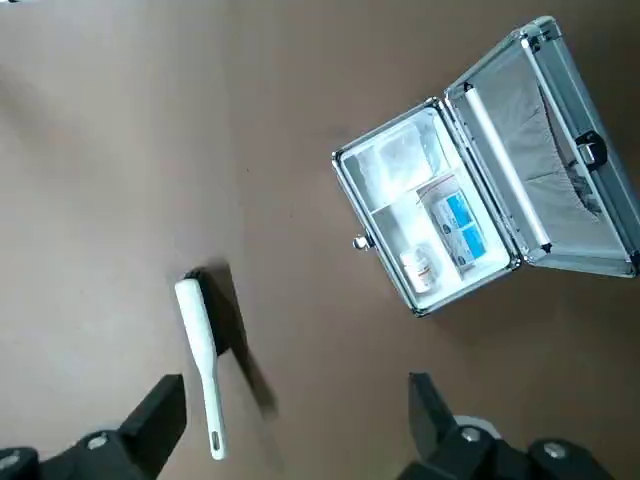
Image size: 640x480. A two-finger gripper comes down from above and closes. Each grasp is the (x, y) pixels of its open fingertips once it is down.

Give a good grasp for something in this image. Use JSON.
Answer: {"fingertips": [[189, 364], [232, 360]]}

